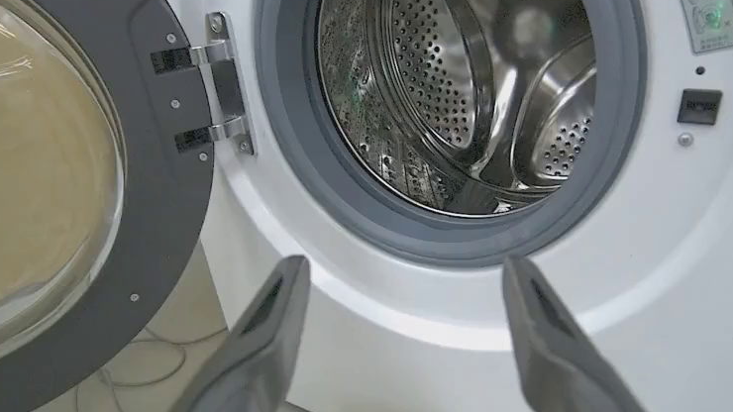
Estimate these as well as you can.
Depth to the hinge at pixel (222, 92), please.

roughly 19.6 inches

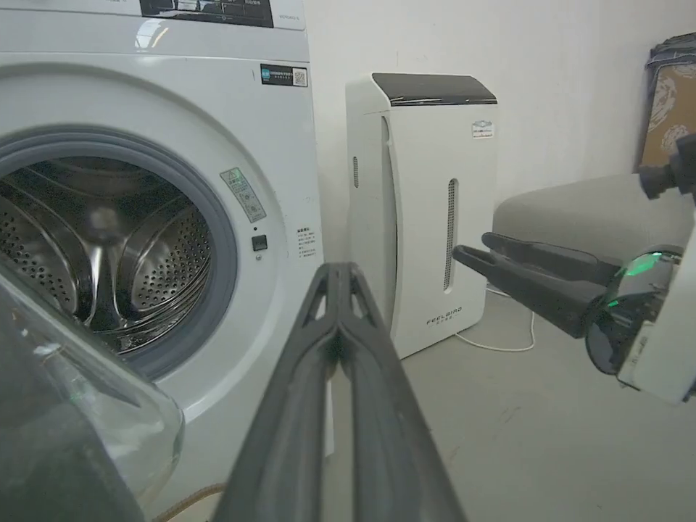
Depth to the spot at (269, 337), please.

roughly 21.7 inches

